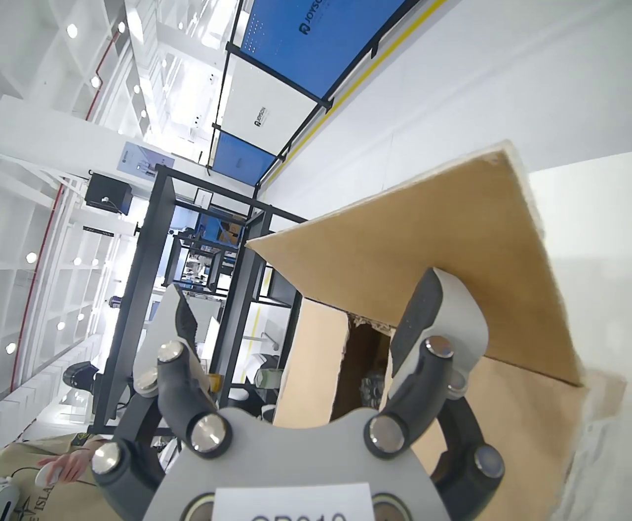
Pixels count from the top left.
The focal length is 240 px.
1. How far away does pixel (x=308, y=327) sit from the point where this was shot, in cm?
34.4 centimeters
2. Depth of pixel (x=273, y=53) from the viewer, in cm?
218.8 centimeters
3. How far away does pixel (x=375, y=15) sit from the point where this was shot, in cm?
172.1 centimeters
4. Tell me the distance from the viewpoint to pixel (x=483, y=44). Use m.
1.078 meters
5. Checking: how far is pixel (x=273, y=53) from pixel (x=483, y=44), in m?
1.876 meters
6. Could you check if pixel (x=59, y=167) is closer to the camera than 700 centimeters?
yes
